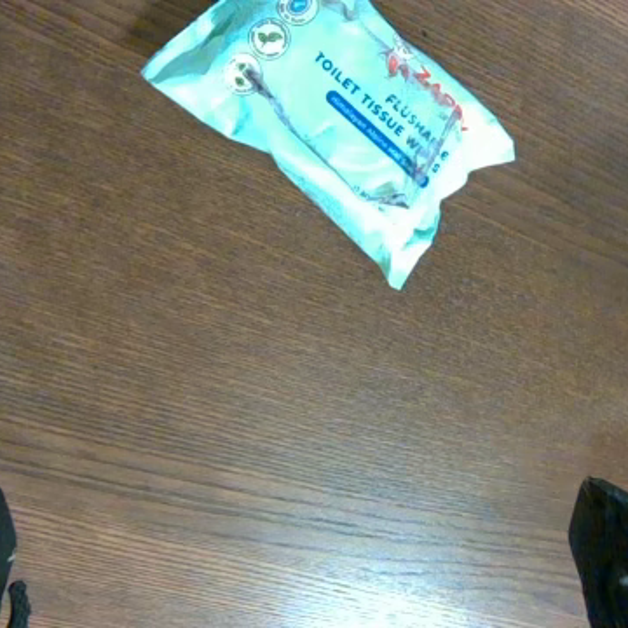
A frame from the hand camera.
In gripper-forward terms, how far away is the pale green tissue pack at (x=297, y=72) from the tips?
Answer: Around 142 millimetres forward.
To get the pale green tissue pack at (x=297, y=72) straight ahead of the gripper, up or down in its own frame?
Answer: It's up.
